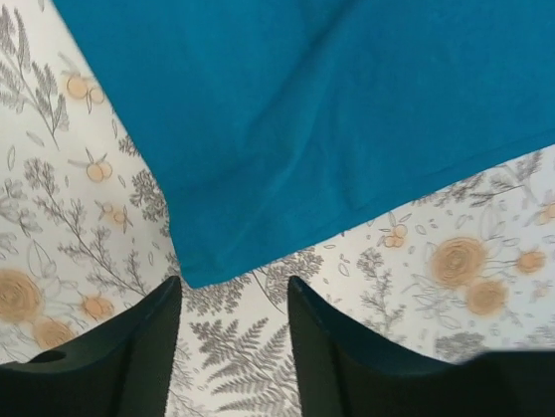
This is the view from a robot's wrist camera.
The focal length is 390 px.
Input: How much more forward travel do the fingers need to be level with the teal cloth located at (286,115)?
Output: 116 mm
Input: aligned with the teal cloth within 40 mm? (yes/no)
Output: Yes
